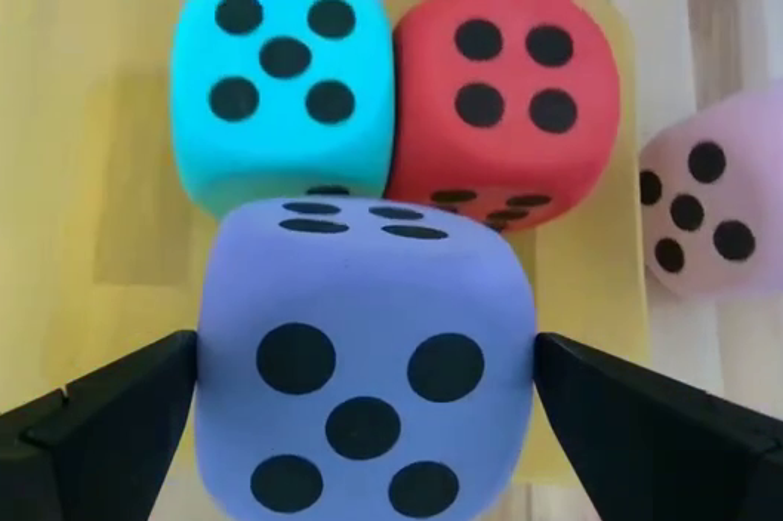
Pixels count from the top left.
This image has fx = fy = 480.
Q1. If the purple die near [369, 310] tows the red die near [506, 68] behind it, which way is the pair heading in the image, left or right?
(A) right
(B) left
A1. B

Q2. Always grabbing the rightmost remaining item in view, which of the cyan die near [280, 61] or the pink die near [717, 162] gets picked second?
(A) the pink die
(B) the cyan die
A2. B

Q3. Would turning the camera left swing it toward or away from the pink die near [717, 162]?
(A) away from
(B) toward
A3. A

Q4. In the camera's view, which way, left or right, should the red die near [506, 68] be pushed to move it toward the gripper?
(A) left
(B) right
A4. A

Q5. Using screen coordinates where y increases downward, is the dy needed to move a cursor from the purple die near [369, 310] to the cyan die near [280, 61] positive or negative?
(A) negative
(B) positive
A5. A

Q6. A horizontal line sweeps down the photo from the top edge. Which of the purple die near [369, 310] or the pink die near [717, 162] does it touch first?
(A) the pink die
(B) the purple die
A6. A

